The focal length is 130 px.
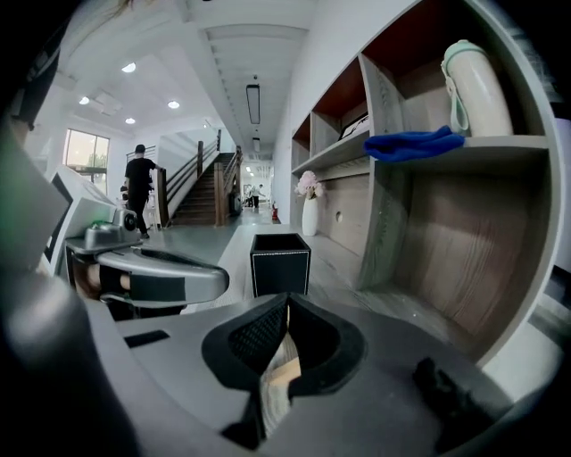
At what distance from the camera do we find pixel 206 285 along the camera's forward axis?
0.090m

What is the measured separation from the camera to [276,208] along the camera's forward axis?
3.261m

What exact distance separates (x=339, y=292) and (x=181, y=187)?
4220 mm

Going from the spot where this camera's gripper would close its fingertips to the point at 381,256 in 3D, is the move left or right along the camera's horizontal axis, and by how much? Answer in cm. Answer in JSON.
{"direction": "right", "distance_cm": 20.6}

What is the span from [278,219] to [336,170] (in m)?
2.628

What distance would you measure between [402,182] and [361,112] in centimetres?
31.3

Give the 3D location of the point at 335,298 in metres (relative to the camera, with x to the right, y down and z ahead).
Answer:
(0.094, 0.139, 0.245)

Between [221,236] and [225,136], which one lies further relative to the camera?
[225,136]

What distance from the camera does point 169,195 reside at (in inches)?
98.07

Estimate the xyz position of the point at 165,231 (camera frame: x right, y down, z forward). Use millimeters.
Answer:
(-2402, 45, 2072)

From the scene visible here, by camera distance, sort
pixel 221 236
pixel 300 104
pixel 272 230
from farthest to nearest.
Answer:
pixel 221 236, pixel 300 104, pixel 272 230

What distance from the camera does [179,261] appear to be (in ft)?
0.370

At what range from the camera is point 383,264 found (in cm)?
26.3

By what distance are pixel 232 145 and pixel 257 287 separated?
5.459 m

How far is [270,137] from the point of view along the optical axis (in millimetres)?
3407

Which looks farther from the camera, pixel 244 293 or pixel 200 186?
pixel 200 186

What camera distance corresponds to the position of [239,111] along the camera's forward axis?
7.418 feet

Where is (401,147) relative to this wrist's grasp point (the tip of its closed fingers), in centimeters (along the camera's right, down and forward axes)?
(15.4, -16.0, 2.4)

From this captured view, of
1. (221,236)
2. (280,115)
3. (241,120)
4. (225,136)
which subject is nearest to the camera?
(221,236)

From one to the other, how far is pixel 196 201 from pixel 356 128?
371.4cm

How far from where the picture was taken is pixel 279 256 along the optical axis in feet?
0.600

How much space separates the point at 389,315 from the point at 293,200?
714mm

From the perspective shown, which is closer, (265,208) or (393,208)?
(393,208)

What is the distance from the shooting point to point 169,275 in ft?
0.235

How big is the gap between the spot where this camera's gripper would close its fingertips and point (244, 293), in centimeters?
18.6

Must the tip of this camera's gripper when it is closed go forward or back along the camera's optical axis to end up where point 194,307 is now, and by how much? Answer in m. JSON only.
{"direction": "forward", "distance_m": 0.089}

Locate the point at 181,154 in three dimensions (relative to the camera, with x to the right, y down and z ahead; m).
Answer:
(-2.961, -2.050, 2.838)
